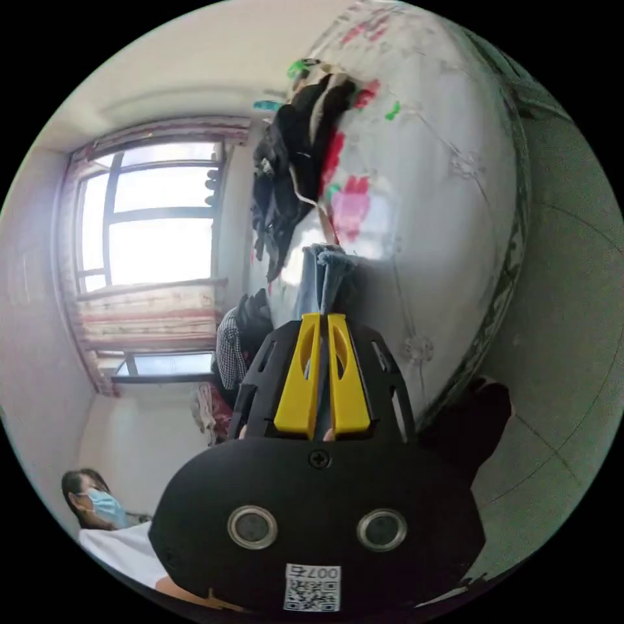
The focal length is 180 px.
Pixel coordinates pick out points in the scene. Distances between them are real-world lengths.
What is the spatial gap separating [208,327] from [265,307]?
1756 millimetres

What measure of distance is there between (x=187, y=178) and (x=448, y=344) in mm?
2895

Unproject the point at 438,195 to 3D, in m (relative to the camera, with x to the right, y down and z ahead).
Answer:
(0.139, -0.131, 0.142)

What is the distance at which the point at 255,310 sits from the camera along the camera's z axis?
3.005 ft

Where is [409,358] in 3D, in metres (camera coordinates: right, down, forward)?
(0.118, 0.048, 0.194)

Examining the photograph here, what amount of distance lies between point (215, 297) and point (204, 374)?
1.040 m

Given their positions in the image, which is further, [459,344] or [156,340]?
[156,340]

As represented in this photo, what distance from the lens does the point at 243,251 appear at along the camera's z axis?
6.700 feet

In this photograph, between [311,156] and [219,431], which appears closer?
[311,156]

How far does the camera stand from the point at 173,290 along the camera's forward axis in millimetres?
1937

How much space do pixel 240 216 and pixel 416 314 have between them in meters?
2.260

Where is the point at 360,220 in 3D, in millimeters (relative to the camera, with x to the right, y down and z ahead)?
(83, -160, 269)

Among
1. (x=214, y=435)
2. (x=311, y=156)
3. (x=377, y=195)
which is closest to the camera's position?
(x=377, y=195)

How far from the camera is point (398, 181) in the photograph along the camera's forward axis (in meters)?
0.186

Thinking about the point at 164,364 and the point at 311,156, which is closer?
the point at 311,156

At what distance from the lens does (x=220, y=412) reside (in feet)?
5.918

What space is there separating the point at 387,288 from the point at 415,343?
0.079m

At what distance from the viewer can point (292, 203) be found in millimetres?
460

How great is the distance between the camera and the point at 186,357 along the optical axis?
2.384 m

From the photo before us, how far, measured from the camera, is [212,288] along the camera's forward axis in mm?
2108

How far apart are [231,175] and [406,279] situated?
239.0 centimetres

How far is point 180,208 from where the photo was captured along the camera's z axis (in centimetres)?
174.5

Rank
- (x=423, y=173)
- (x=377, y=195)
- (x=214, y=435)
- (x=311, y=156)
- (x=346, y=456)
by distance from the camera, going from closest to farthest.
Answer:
(x=346, y=456) < (x=423, y=173) < (x=377, y=195) < (x=311, y=156) < (x=214, y=435)
